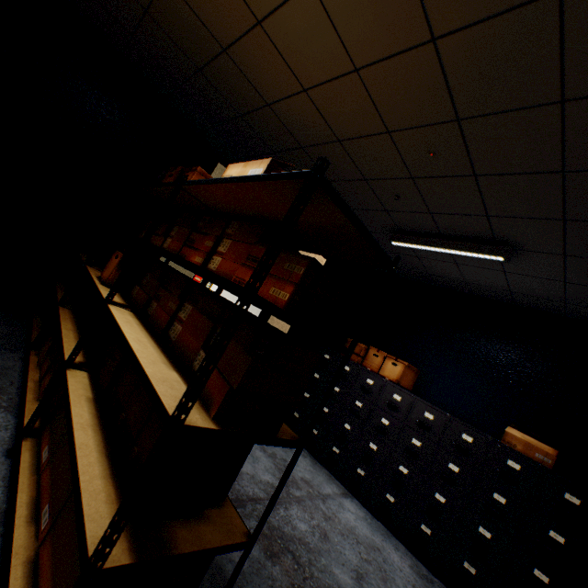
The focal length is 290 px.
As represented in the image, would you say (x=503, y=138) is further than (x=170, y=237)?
No

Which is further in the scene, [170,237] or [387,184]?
[387,184]

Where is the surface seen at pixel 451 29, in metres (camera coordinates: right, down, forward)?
(0.76, -1.27, 1.42)

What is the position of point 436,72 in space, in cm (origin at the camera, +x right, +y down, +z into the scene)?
(79, -123, 163)

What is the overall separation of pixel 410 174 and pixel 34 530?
10.3ft

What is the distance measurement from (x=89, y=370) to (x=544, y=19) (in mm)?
2815

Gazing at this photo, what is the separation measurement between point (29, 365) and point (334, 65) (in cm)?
310

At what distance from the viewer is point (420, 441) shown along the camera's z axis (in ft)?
10.4

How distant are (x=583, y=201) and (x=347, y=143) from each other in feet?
5.58

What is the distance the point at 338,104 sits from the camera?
2.19 meters

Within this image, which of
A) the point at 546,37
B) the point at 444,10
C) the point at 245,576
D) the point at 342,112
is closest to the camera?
the point at 546,37

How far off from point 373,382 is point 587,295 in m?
2.31

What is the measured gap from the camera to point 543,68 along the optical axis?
4.51 feet

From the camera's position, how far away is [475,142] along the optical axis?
1911mm

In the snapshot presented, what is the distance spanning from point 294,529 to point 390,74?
126 inches

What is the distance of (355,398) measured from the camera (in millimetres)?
3828

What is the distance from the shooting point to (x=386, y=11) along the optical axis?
1483 millimetres

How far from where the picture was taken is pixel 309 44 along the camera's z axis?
1.86 meters

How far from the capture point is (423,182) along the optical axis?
8.23 feet

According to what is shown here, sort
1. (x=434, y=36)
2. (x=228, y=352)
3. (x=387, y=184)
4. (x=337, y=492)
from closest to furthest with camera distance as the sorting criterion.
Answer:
(x=228, y=352), (x=434, y=36), (x=387, y=184), (x=337, y=492)

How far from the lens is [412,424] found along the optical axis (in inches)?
129

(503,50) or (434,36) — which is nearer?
(503,50)

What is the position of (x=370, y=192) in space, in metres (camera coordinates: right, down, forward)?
(0.80, -1.05, 3.05)
